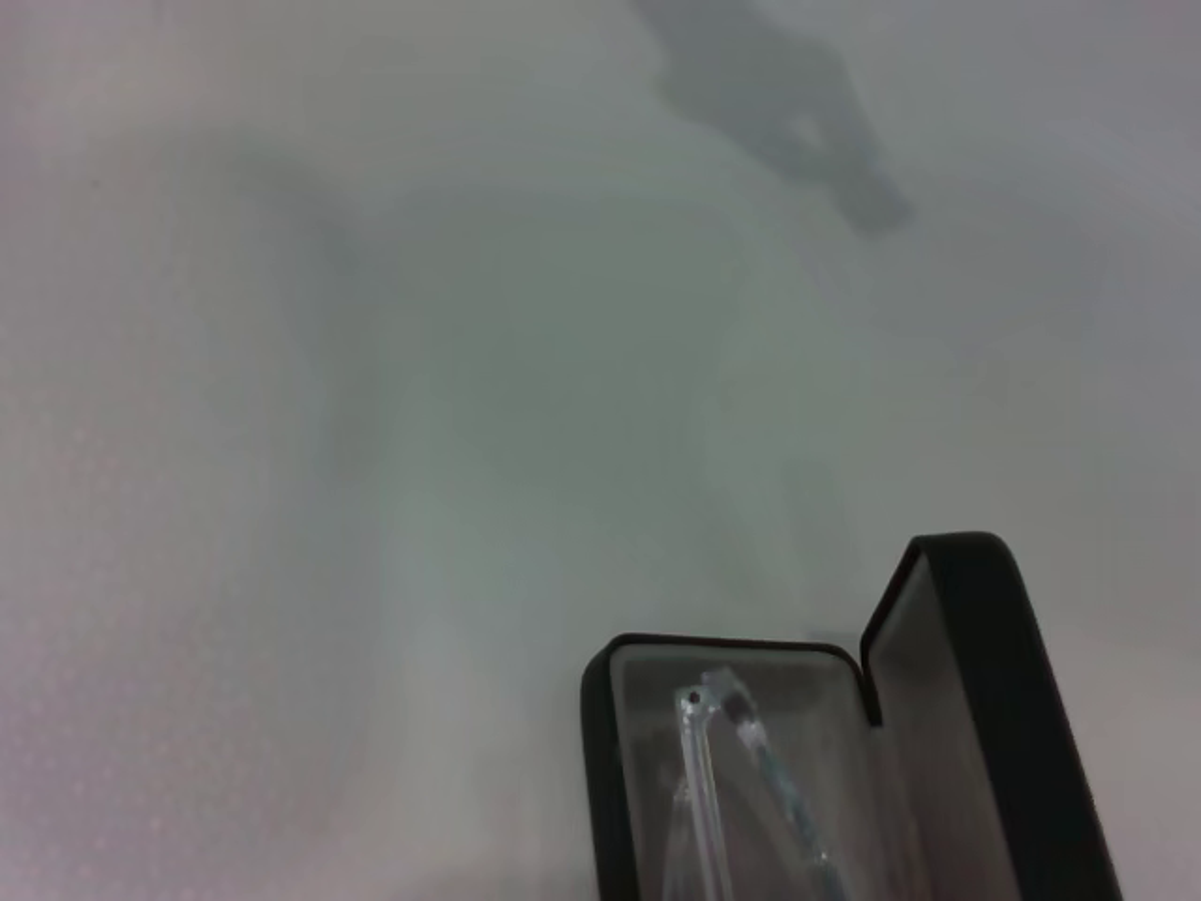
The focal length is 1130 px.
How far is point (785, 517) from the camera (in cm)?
28.0
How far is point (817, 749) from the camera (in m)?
0.238
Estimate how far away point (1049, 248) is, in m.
0.383
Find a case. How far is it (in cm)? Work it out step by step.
Position in the image: (927, 761)
Opposite edges: (582, 717), (1064, 717)
Span in pixels = 1064 - 582 = 482 px
Actual span: about 9.0 cm
Depth = focal length * actual span / span in pixels = 1130 * 9.0 / 482 = 21.1 cm
